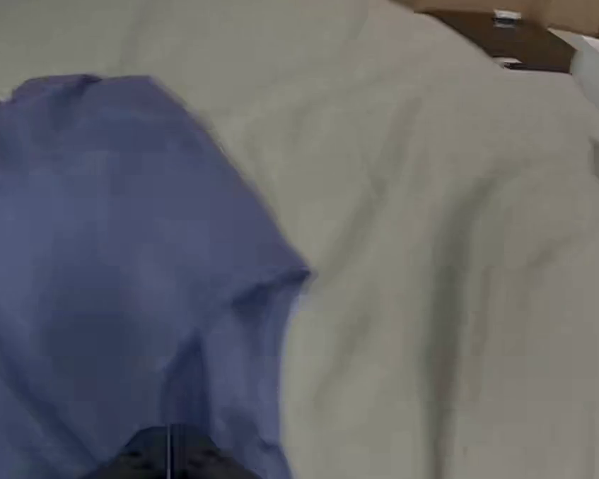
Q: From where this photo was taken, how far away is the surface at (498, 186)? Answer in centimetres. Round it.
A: The surface at (498, 186) sits about 30 cm away.
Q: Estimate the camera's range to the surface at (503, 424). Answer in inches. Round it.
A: I'd estimate 8 in.
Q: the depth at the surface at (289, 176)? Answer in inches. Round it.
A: The depth is 11 in.
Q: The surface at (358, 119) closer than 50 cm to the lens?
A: Yes.
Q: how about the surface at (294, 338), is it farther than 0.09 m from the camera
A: Yes.
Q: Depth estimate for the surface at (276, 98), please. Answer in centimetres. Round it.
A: I'd say 34 cm.
